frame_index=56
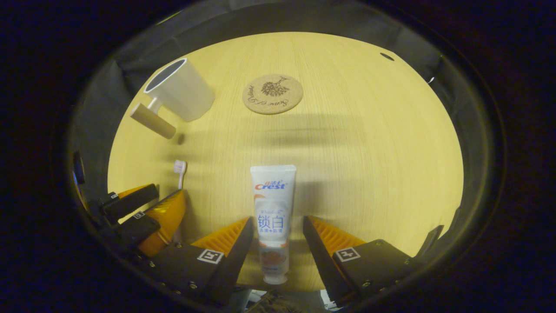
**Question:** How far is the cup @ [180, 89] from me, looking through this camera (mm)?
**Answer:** 121

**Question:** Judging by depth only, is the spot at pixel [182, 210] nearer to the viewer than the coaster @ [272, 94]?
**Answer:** Yes.

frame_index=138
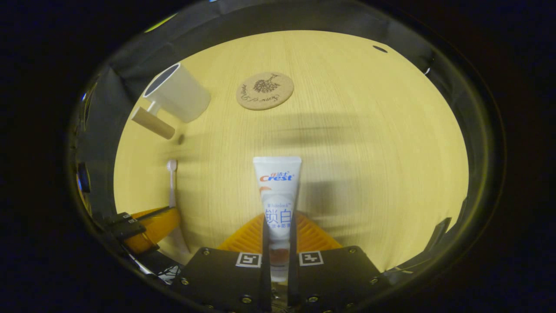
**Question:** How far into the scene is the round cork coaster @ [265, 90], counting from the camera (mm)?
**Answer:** 182

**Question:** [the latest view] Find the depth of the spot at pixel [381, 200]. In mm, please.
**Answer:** 127

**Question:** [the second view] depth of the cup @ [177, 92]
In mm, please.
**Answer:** 131

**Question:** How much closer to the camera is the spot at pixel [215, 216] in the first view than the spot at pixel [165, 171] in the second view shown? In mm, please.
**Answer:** 33

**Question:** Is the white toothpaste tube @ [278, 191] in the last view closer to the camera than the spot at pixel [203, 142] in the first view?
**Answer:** Yes.

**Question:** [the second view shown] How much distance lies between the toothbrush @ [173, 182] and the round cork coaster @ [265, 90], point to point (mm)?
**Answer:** 216

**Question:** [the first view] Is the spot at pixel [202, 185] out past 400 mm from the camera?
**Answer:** No.

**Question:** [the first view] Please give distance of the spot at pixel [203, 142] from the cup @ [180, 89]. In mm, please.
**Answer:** 93

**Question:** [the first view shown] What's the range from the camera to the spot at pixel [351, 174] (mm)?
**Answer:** 147

